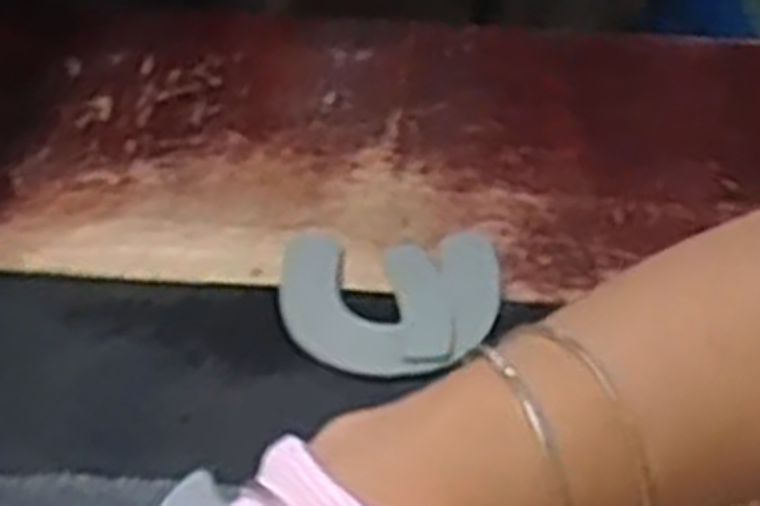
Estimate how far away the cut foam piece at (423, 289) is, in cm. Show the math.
Endpoints: (278, 304), (501, 303)
Real size ≈ 9.3 cm
Size in the image = √((501 - 278)² + (304 - 303)²) = 223 px
Focal length ≈ 1350 px
Distance from the camera = focal length · real size / size in the image = 1350 · 9.3 / 223 = 56.3 cm
